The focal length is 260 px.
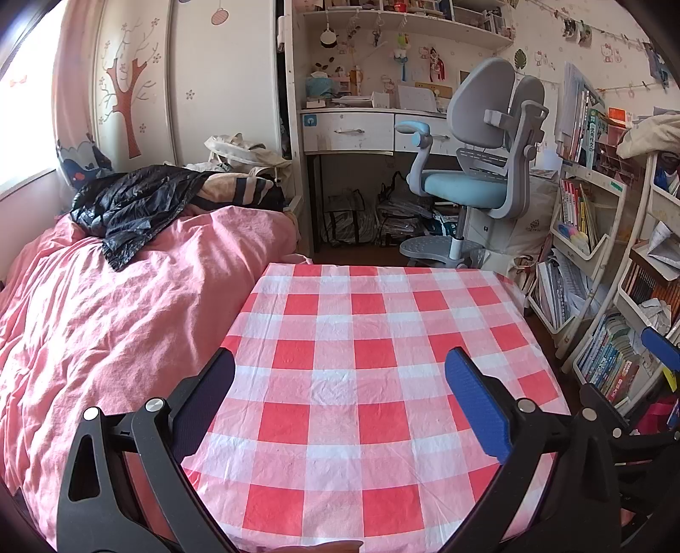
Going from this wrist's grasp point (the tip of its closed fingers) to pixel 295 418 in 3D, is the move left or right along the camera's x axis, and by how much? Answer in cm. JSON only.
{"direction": "left", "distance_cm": 4.8}

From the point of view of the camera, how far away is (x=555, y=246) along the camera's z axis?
2.438 feet

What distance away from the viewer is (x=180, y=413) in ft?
0.214

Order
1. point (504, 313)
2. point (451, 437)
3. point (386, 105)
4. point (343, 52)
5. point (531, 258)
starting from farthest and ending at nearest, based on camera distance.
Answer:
point (343, 52)
point (386, 105)
point (531, 258)
point (504, 313)
point (451, 437)

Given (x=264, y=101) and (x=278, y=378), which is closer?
(x=278, y=378)

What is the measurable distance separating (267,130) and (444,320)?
40.89 inches

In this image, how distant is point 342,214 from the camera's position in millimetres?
1445

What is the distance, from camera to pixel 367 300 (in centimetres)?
44.2

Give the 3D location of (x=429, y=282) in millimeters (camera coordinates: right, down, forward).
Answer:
(175, 11, 477)

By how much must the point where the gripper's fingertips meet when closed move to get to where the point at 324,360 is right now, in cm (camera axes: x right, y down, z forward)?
(-1.8, 7.7, 20.8)

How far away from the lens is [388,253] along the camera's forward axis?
1.468 meters

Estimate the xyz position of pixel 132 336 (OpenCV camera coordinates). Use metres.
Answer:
(-0.292, 0.085, 0.282)

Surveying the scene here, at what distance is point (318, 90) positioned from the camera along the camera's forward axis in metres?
1.077

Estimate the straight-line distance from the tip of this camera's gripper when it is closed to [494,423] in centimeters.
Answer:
8.5

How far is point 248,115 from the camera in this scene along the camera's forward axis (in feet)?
3.102

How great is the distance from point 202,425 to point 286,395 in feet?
0.763

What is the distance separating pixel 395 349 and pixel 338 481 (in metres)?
0.197

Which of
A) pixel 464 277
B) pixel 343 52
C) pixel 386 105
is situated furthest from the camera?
pixel 343 52

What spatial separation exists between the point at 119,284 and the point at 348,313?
1.471ft

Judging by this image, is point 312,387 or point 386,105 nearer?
point 312,387

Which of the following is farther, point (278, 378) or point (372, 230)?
point (372, 230)

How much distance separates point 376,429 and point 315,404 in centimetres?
7.7

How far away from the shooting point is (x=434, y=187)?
760 millimetres

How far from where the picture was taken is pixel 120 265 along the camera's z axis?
17.28 inches

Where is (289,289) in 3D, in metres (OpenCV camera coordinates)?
(-0.088, 0.024, 0.470)

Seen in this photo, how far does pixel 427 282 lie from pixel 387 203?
112.7 cm

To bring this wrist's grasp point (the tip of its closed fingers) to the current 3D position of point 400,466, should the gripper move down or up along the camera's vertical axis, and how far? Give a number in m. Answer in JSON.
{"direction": "down", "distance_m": 0.158}
